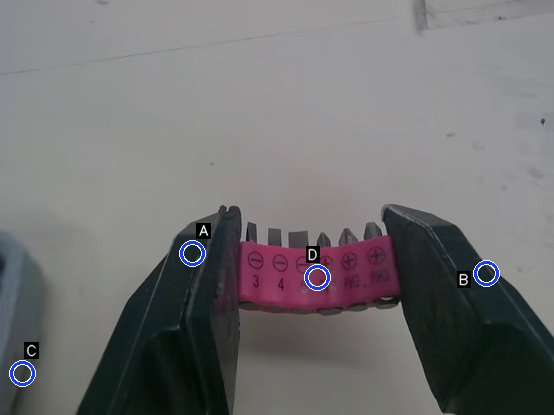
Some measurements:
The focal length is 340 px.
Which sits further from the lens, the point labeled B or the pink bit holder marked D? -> The pink bit holder marked D
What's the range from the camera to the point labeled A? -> Approximately 7 cm
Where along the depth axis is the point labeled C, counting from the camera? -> Approximately 10 cm
